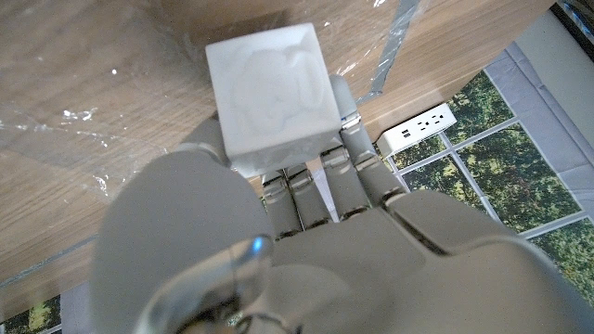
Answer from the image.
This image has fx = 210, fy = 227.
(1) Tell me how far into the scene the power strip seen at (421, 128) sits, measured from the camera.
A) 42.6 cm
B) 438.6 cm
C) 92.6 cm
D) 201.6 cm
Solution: A
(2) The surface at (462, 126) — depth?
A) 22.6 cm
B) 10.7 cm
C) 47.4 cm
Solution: C
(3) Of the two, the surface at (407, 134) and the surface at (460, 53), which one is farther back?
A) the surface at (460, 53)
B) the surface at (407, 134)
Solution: B
